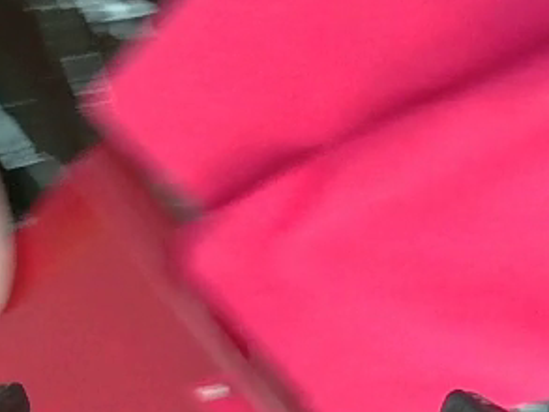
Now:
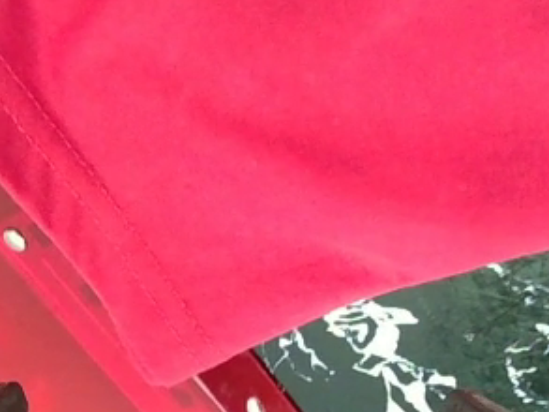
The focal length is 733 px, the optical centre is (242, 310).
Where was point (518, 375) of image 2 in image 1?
out of view
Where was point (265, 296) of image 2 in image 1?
out of view
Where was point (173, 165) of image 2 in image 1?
[319, 348]
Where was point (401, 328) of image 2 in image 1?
out of view
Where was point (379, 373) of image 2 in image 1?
out of view
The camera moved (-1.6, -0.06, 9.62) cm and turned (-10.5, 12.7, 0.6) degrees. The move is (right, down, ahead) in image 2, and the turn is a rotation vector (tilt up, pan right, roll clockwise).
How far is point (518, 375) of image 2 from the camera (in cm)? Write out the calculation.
Same point in image 1: out of view, so can't triangulate
Depth: about 21.0 cm
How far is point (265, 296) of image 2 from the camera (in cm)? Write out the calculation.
Same point in image 1: out of view, so can't triangulate
Depth: about 20.2 cm
